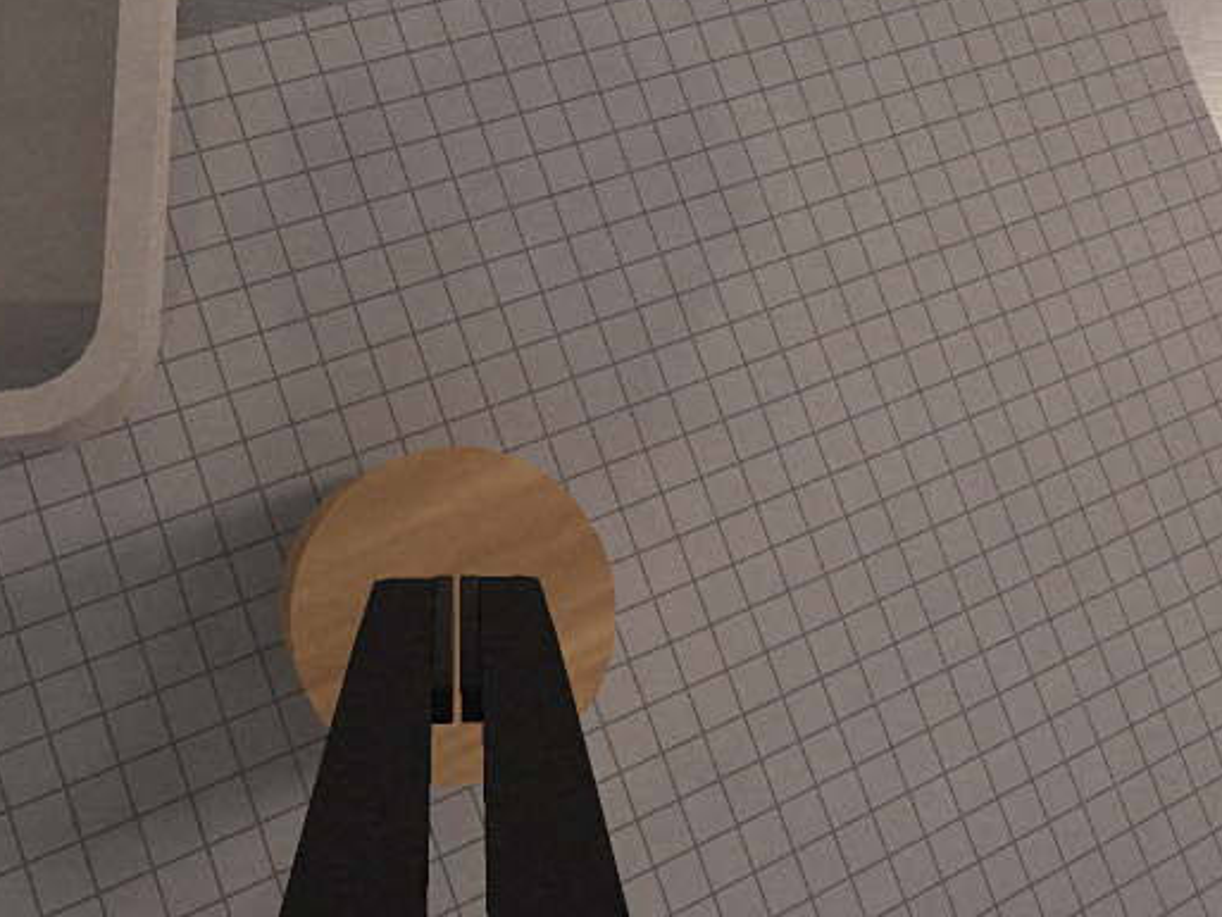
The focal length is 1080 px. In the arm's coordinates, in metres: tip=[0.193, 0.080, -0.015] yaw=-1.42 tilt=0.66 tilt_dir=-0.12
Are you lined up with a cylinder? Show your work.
Cylinder: pixel (456, 537)
Where the gripper would land if lowered vertically: (393, 575)
Offset right in the image ~ 0.011 m
Offset up in the image ~ 0.006 m
Image right, in the arm's axes = (cos(yaw), sin(yaw)) = (cos(-1.42), sin(-1.42)) = (0.150, -0.989)
Image up, in the arm's axes = (-sin(yaw), cos(yaw)) = (0.989, 0.150)
Move = offset right * image right + offset up * image up = 0.011 * (0.150, -0.989) + 0.006 * (0.989, 0.150) = (0.008, -0.010) m
New position = tip + move = (0.193, 0.080) + (0.008, -0.010) = (0.201, 0.070) m
Distance to move = sqrt(0.008**2 + (-0.010)**2) = 0.013 m
Lined up (within 0.02 m)? 0.013 < 0.02, so yes
